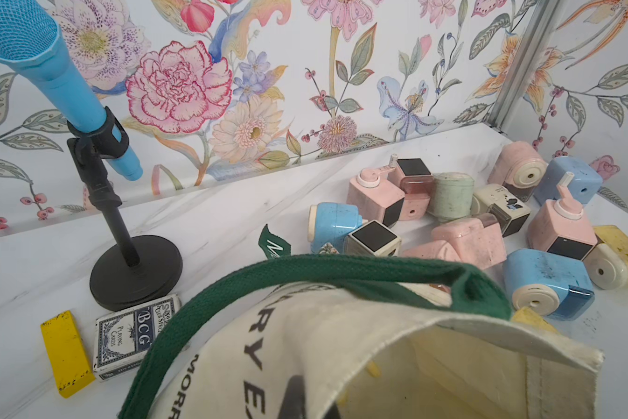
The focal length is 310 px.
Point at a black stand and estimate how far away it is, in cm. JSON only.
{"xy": [136, 272], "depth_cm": 40.2}
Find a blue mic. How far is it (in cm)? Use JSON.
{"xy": [17, 28], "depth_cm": 21.5}
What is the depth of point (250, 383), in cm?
10.8
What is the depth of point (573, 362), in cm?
10.3
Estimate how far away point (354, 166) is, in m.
0.62
